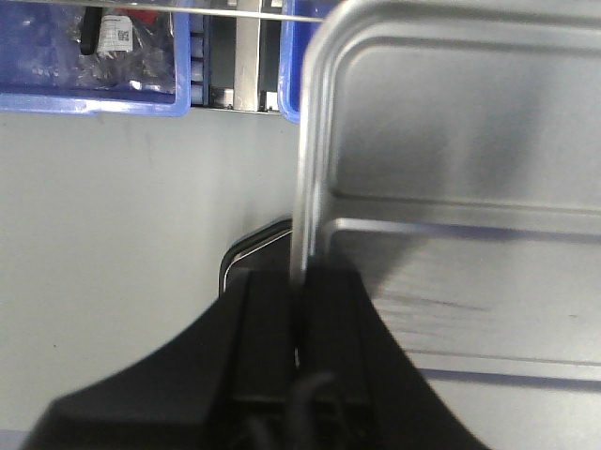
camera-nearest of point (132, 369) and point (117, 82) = Point (132, 369).
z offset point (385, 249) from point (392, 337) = 4.2 cm.
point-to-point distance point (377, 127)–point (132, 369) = 8.1 cm.
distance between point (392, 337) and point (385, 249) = 4.4 cm.
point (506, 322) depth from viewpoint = 13.9 cm.
